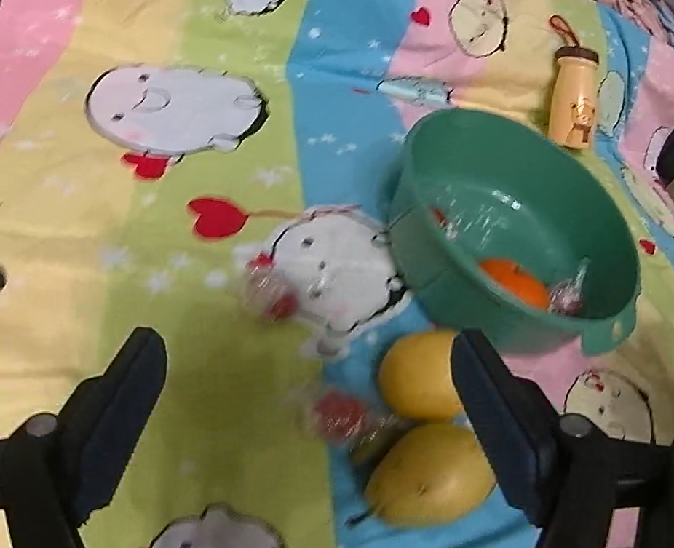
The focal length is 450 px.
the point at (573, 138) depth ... 512 mm
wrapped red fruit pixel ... (337, 415)
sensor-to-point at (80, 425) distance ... 71 mm
